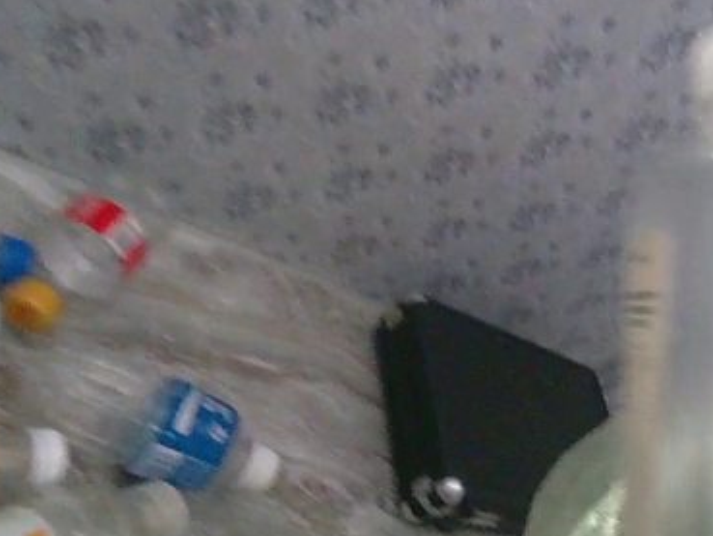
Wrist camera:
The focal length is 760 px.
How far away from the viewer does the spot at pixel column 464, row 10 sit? 55.4 cm.
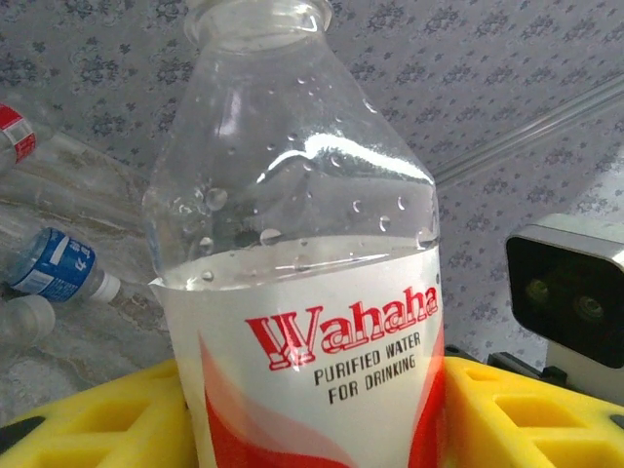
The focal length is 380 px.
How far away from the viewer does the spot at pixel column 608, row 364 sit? 13.0 cm.
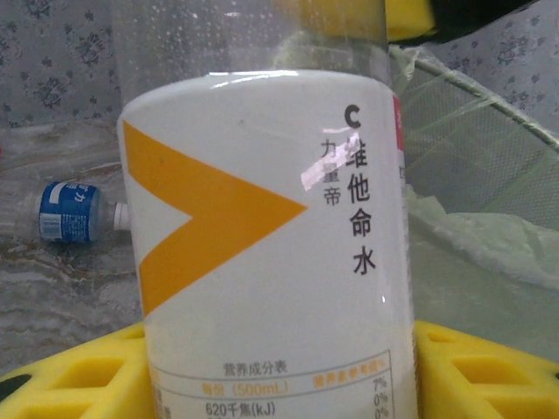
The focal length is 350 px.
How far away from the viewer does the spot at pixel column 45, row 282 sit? 35.0 cm.
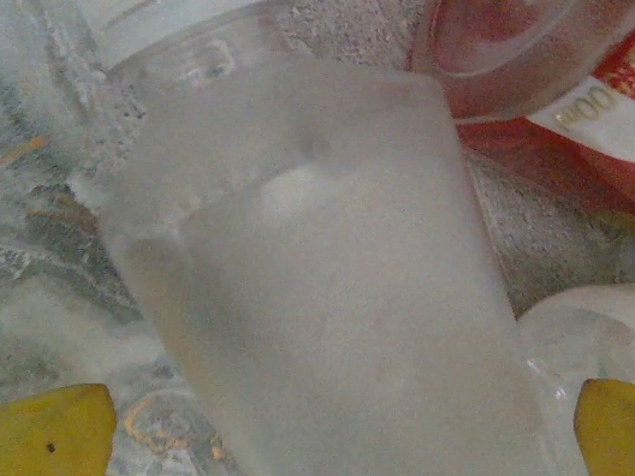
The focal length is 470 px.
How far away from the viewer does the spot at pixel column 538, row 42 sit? 8.5 cm.
